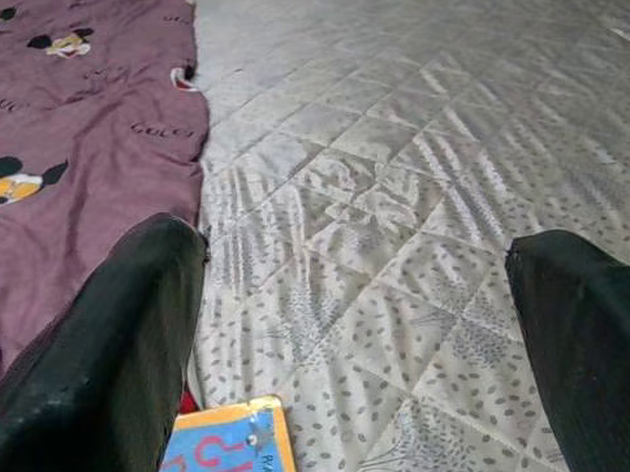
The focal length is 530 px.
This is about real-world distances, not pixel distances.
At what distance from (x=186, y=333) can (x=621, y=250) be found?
1.959 feet

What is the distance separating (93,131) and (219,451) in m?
0.571

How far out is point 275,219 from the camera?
662 millimetres

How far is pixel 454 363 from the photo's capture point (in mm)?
494

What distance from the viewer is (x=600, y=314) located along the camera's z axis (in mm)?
72

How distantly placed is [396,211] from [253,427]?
0.320m

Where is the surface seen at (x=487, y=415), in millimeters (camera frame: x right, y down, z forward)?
(147, 153, 455)

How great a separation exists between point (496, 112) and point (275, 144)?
1.109ft

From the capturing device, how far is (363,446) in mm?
446

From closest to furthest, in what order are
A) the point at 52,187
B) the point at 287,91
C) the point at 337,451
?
the point at 337,451 < the point at 52,187 < the point at 287,91

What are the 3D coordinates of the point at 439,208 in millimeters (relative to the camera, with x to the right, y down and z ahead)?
(152, -34, 649)

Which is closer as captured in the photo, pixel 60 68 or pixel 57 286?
pixel 57 286

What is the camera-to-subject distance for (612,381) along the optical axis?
0.070 m

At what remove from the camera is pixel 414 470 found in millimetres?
428

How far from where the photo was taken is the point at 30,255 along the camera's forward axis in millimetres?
619

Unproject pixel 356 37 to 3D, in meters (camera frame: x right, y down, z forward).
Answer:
(0.081, -0.393, 1.034)

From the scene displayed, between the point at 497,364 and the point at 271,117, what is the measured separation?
0.522 metres

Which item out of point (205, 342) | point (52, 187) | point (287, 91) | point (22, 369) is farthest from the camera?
point (287, 91)

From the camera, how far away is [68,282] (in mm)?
577

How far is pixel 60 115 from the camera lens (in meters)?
0.864

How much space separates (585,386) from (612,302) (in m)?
0.014

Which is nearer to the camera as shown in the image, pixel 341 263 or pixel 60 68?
pixel 341 263

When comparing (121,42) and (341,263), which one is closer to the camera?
(341,263)
